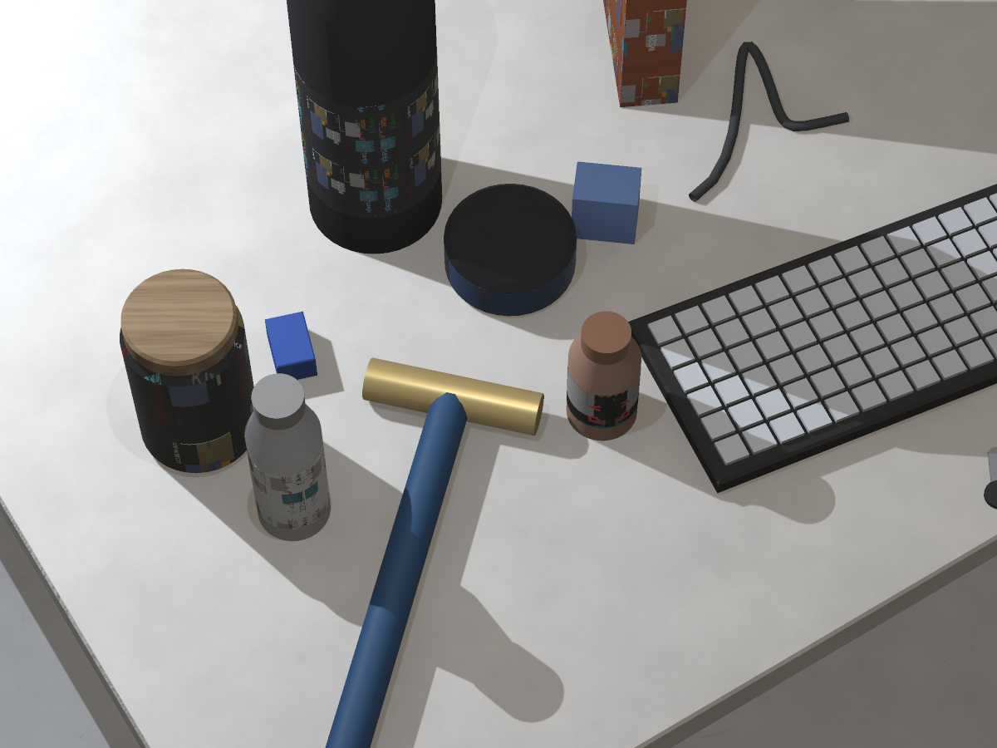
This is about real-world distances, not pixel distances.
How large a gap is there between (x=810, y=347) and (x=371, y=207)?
0.291 metres

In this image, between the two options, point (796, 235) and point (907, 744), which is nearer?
point (796, 235)

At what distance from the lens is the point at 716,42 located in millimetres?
1770

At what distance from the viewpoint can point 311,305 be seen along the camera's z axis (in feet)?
5.435

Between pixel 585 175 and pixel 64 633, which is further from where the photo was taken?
pixel 64 633

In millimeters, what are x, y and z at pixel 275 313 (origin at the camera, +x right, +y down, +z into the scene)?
(-143, -39, 1653)

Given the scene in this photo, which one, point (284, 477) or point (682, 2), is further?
point (682, 2)

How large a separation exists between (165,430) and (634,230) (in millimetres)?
337

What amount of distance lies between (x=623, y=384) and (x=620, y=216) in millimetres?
150

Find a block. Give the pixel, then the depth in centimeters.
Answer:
(606, 202), 164.5 centimeters

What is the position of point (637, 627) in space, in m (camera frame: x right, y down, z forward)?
(0.083, 0.151, 1.534)

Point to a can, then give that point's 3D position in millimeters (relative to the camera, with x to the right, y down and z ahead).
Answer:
(510, 249), at (8, -79, 1637)

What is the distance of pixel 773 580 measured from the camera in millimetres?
1551

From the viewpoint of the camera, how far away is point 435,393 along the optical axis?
1.592m

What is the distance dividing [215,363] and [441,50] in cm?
36.7

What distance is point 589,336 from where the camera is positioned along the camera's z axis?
60.48 inches

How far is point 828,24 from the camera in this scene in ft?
5.834

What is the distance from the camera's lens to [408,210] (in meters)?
1.648

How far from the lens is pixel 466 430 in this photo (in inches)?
63.27
